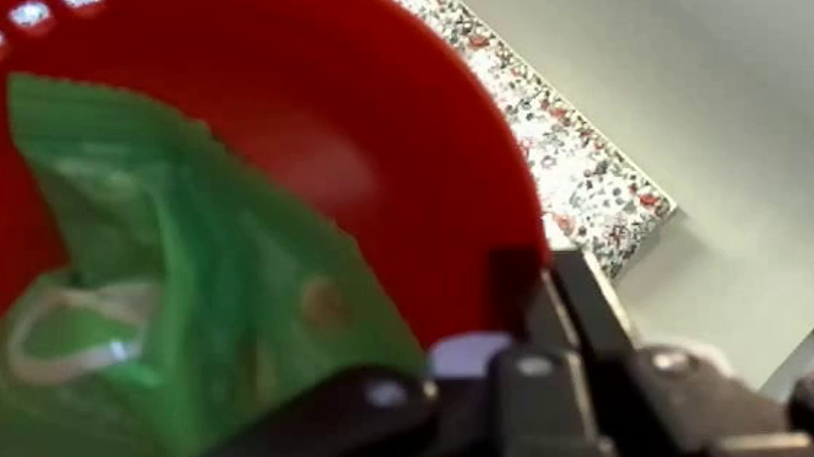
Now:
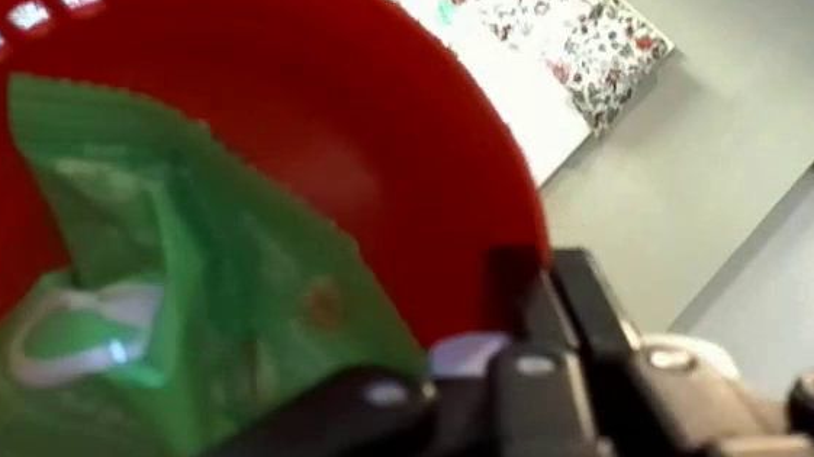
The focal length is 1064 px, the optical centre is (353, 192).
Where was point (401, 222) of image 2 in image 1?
moved
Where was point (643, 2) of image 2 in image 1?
[647, 161]
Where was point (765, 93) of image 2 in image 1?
[766, 255]
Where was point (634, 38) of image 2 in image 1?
[638, 195]
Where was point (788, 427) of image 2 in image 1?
on the gripper
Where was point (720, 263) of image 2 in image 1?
hidden
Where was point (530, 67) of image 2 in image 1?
hidden
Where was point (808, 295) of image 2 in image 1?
out of view
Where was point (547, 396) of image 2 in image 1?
on the gripper
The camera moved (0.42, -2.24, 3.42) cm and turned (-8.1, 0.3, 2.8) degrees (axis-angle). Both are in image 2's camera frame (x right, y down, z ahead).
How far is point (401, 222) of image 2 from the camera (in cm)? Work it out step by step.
In image 1: it moved, so can't triangulate
Estimated depth ≈ 19.6 cm
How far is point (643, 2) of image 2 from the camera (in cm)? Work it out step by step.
In image 1: (647, 161)
Lens distortion: small
With the camera's turn undone = (647, 161) rotated by (8.1, -0.3, -2.8) degrees = (640, -5)
Disparity in y = -5 − 2 = -7 px, too small to triangulate
Estimated depth ≈ 222.5 cm
